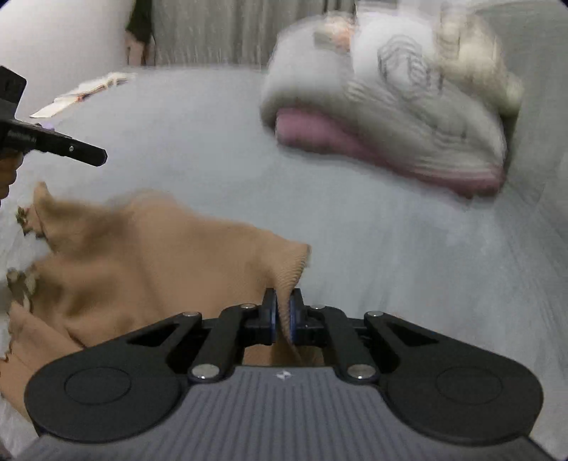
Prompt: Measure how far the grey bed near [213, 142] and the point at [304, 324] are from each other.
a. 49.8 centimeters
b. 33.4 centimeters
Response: a

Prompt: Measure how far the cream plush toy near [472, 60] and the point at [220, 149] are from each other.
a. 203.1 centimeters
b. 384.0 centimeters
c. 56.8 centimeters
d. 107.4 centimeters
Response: c

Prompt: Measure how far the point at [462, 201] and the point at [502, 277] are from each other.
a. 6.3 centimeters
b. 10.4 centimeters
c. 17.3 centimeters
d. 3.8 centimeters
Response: c

